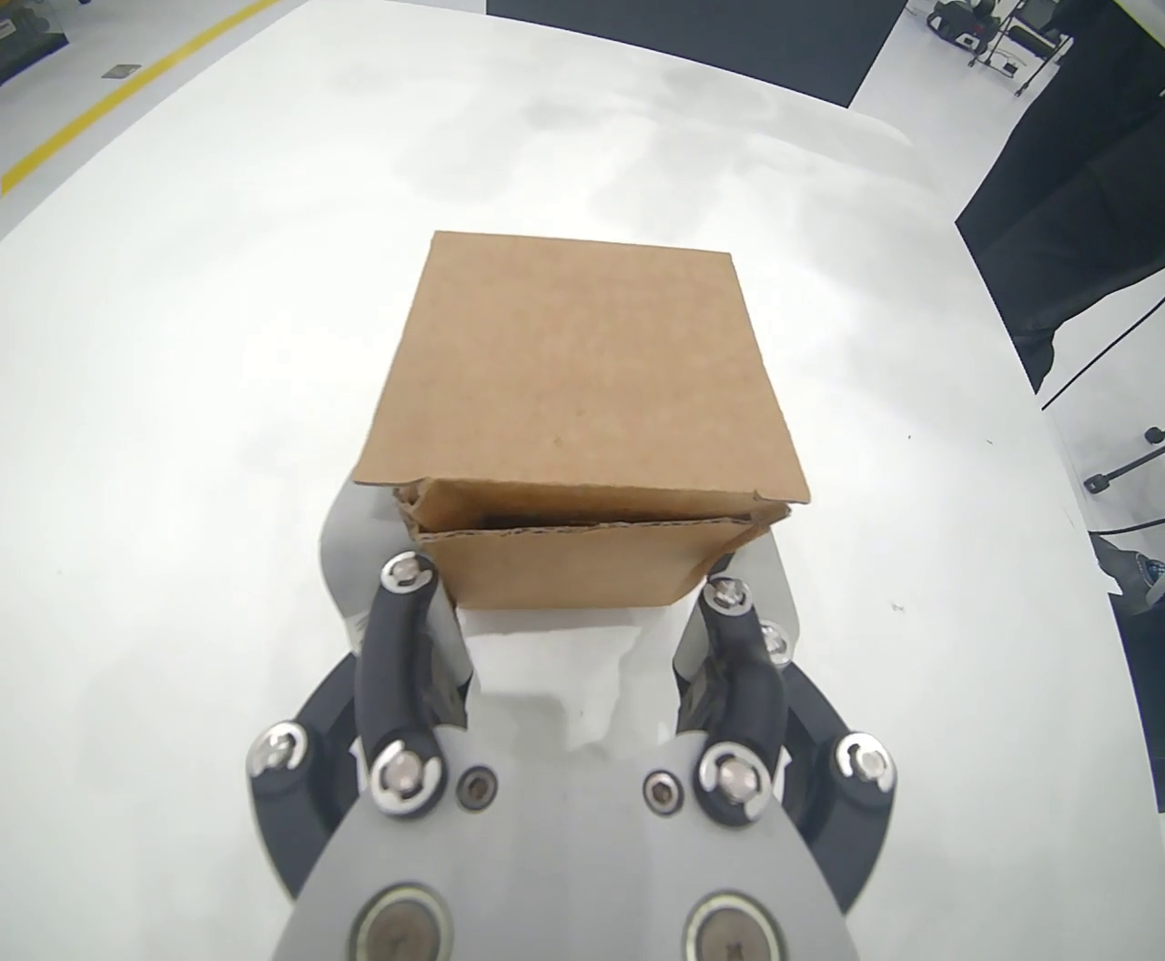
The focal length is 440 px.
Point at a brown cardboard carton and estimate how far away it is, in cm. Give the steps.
Pixel: (580, 431)
Edge pixels: (375, 415), (790, 439)
Span in the image = √((790 - 375)² + (439 - 415)²) = 416 px
True span ≈ 8.3 cm
Depth = focal length × true span / span in the image = 440 × 8.3 / 416 = 8.8 cm
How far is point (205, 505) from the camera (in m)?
0.154
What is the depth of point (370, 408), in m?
0.180
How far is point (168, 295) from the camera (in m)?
0.192
